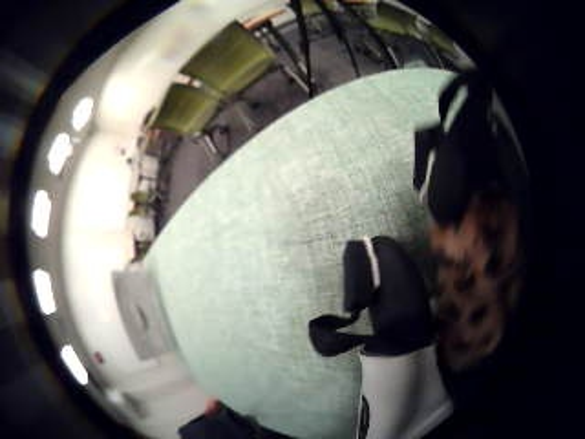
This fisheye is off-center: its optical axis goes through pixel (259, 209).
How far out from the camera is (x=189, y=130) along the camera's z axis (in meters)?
0.940

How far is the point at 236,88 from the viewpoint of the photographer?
0.705m

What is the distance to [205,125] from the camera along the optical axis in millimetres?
950

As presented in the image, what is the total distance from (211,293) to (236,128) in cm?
142.3

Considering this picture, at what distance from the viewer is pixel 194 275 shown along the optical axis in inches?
7.78

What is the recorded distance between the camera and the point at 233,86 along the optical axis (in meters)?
0.687

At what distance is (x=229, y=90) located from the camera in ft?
2.309

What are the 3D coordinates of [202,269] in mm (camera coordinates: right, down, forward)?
(-84, 87, 188)

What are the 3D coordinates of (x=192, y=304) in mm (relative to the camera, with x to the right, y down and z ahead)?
(-114, 161, 198)

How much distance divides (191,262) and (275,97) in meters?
1.272

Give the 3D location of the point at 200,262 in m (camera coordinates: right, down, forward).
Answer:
(-0.088, 0.077, 0.191)

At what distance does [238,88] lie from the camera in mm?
710

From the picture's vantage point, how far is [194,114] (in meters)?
0.829

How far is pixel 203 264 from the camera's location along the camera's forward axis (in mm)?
186
